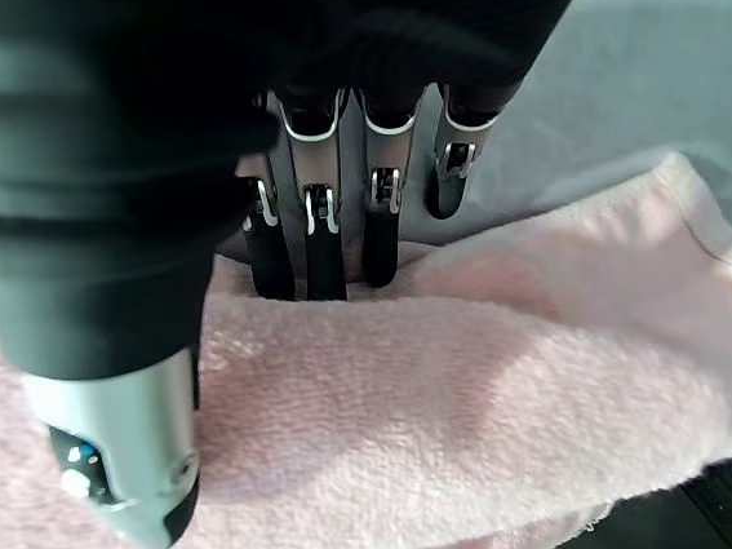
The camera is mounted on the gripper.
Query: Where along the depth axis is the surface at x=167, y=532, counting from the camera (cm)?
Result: 7.7
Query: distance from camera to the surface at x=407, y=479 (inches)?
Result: 3.6
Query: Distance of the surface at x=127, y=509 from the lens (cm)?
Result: 7.0
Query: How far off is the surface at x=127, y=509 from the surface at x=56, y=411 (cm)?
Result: 2.6
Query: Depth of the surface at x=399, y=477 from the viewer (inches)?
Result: 3.6
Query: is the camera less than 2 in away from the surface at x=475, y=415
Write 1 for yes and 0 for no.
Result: 0
